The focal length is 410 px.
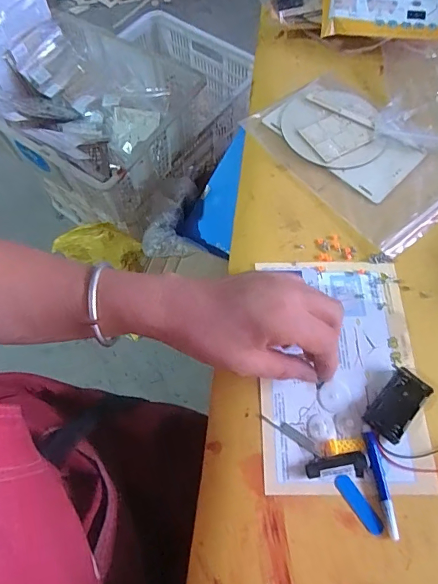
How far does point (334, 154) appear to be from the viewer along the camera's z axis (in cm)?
45.9

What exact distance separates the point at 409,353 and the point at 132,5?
213.3 cm

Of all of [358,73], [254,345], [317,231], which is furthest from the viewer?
[358,73]

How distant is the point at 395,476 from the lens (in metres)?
0.328

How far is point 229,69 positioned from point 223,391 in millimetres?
1190

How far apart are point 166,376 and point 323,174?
0.832m

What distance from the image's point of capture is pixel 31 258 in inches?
13.29

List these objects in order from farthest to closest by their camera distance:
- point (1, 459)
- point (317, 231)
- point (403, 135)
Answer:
point (403, 135) > point (317, 231) > point (1, 459)

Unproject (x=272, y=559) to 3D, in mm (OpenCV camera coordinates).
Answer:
(40, 202, 308)

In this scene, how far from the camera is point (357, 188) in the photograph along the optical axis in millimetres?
448

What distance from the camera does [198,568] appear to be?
313 mm

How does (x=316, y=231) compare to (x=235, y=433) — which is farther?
(x=316, y=231)

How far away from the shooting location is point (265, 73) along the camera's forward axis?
541 mm

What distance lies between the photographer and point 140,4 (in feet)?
6.209

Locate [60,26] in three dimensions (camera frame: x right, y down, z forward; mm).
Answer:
(-407, -683, 1054)

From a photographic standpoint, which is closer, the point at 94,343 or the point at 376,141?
the point at 376,141

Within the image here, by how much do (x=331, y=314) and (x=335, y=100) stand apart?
1.026ft

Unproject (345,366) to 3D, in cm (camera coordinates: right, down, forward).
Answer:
(11.3, 6.7, 36.7)

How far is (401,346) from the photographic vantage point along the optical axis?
0.375 metres

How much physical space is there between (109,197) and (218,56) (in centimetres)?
66.4

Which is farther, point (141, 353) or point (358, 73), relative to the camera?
point (141, 353)

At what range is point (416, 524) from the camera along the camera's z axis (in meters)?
0.316

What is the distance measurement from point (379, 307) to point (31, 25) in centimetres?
107.7
